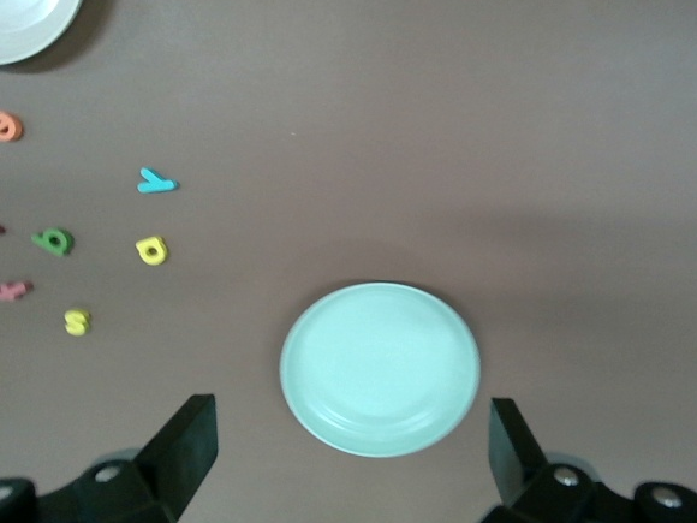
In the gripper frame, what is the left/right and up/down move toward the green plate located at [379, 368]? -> Right 5 millimetres / down 113 millimetres
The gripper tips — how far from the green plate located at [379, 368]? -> About 333 millimetres
